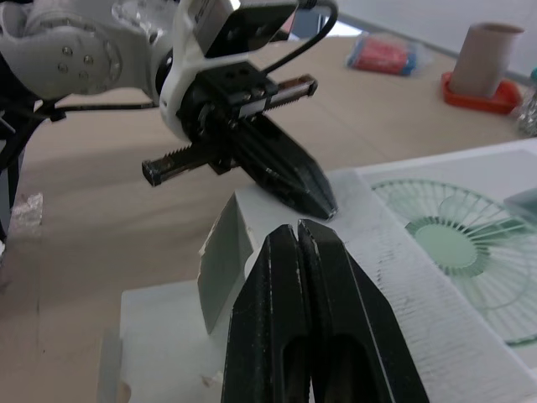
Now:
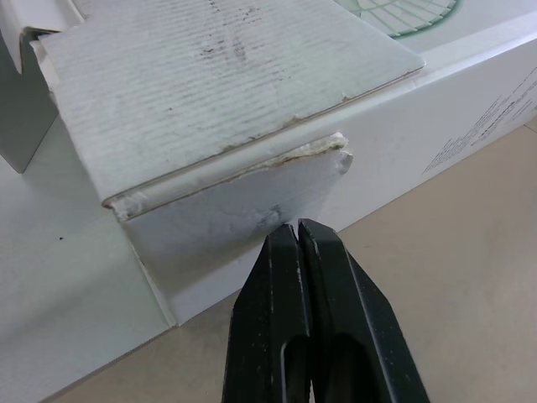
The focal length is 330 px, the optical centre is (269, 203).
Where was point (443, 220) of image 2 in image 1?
out of view
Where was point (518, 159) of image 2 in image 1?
out of view
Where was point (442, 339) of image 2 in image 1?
out of view
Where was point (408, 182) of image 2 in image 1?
out of view
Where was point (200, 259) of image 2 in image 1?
out of view
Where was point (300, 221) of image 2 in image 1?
on the gripper
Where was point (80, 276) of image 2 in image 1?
out of view
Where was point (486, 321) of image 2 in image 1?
out of view
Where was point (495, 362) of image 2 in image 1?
out of view
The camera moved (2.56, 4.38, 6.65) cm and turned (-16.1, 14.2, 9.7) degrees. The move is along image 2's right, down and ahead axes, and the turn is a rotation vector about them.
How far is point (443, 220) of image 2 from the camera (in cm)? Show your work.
In image 1: out of view, so can't triangulate
Depth by eye ~ 15.8 cm
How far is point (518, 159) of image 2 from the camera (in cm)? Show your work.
In image 1: out of view, so can't triangulate
Depth by eye ~ 18.6 cm
